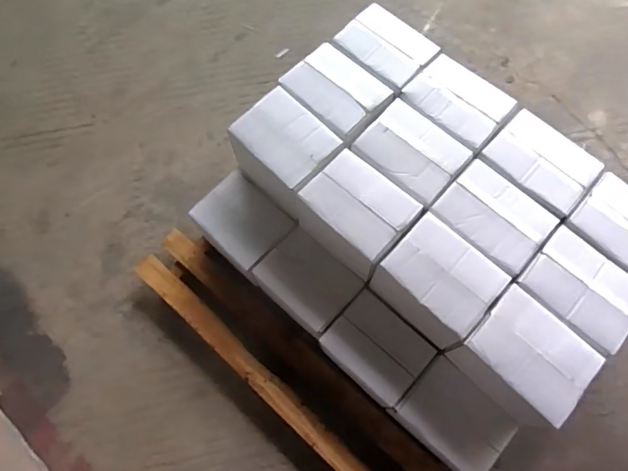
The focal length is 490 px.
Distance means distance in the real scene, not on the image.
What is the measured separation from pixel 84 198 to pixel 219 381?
0.742 metres

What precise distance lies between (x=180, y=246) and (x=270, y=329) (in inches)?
14.00

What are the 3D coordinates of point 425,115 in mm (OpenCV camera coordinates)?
(261, -279, 1155)

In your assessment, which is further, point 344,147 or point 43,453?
point 43,453

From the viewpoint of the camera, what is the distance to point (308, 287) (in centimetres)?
120.0

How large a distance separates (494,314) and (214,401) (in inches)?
31.17

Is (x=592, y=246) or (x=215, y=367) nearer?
(x=592, y=246)

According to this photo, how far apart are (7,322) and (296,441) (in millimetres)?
864

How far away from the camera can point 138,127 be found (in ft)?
5.504

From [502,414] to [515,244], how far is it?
1.250ft

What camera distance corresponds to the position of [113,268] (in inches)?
60.51

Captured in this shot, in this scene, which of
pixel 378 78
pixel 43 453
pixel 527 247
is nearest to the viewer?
pixel 527 247

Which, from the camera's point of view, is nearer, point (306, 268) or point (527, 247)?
point (527, 247)

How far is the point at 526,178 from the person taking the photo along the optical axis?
1.093 metres

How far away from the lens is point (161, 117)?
5.529 feet

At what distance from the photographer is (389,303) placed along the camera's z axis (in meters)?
1.174

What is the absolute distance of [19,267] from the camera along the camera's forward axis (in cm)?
151.7

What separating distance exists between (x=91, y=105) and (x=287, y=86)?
94.8 centimetres

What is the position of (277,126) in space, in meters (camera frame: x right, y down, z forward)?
(-0.083, -0.248, 1.125)

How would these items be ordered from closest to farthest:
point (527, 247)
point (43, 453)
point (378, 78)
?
point (527, 247) → point (378, 78) → point (43, 453)

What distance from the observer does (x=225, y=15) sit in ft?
5.951

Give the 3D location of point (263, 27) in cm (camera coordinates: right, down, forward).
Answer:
(-18.2, -74.6, 177.8)

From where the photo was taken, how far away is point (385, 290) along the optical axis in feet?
3.862
